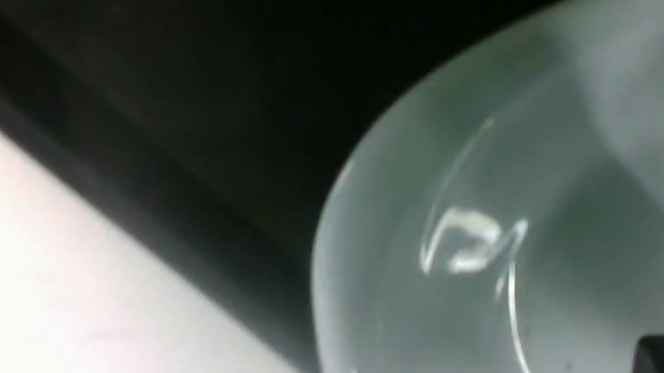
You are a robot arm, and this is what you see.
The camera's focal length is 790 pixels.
point column 29, row 304 depth value: 17.9 cm
distance from camera to point column 3, row 152: 16.4 cm
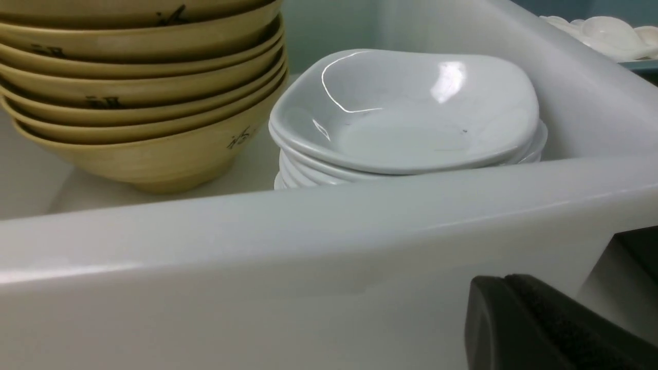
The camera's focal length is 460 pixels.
point column 569, row 147 depth value: 21.9 cm
distance from camera to point column 142, row 333: 13.7 cm
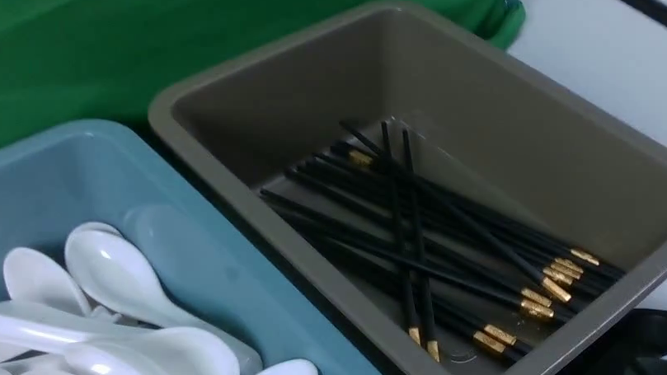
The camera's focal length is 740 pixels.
point column 80, row 357 depth value: 37.3 cm
distance from camera to point column 390, row 242: 49.8 cm
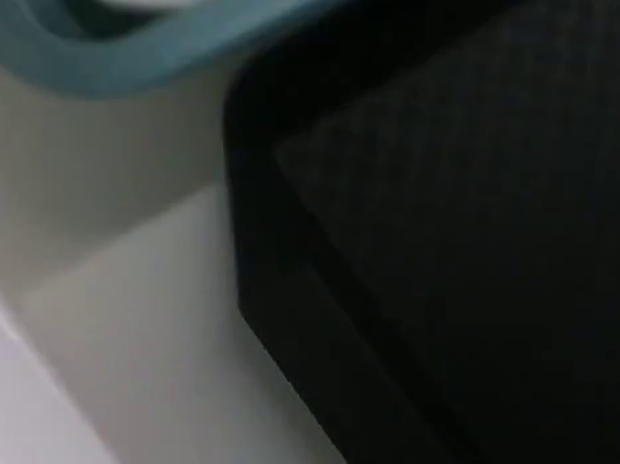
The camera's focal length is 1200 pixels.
point column 414, row 288 depth value: 38.6 cm
distance from camera to point column 381, row 341: 38.3 cm
